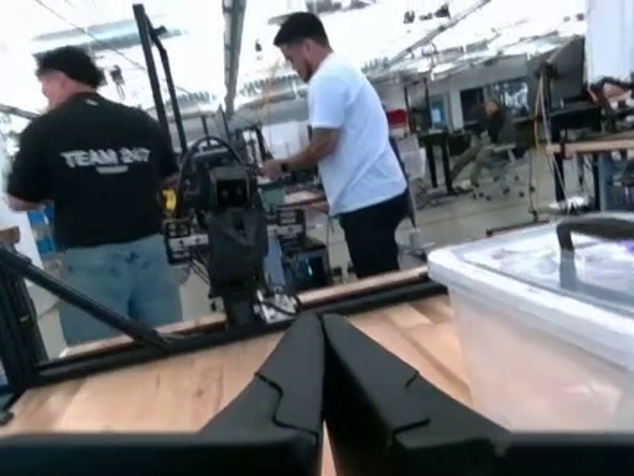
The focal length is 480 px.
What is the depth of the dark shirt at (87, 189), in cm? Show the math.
Physical span ≈ 47.7 cm
Endpoints: (73, 246), (111, 101)
Apparent span = √((111 - 73)² + (246 - 101)²) = 150 px
Depth = focal length × physical span / apparent span = 480 × 47.7 / 150 = 152.6 cm
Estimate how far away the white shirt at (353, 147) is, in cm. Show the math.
Physical span ≈ 65.5 cm
Endpoints: (328, 55), (370, 205)
Apparent span = √((370 - 328)² + (205 - 55)²) = 156 px
Depth = focal length × physical span / apparent span = 480 × 65.5 / 156 = 201.5 cm
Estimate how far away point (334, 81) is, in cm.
195.5
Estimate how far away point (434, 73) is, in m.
5.163
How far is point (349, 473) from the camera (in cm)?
8.1
